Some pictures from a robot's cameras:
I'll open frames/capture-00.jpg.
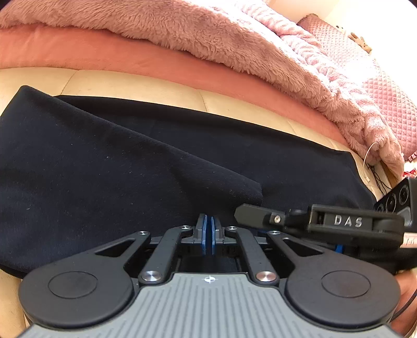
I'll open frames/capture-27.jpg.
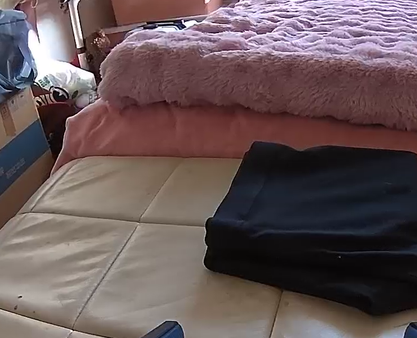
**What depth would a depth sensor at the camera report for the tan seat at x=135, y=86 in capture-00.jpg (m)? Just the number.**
0.223

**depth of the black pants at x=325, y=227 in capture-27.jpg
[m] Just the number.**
0.404

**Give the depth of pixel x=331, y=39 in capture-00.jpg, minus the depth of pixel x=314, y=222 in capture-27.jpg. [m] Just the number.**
0.912

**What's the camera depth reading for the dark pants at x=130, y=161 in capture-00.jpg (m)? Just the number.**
0.156

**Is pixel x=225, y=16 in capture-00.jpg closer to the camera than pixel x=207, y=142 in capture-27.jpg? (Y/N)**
Y

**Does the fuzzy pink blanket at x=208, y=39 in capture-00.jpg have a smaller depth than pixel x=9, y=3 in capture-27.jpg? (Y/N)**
Y

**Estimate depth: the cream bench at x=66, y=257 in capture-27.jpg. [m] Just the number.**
0.477

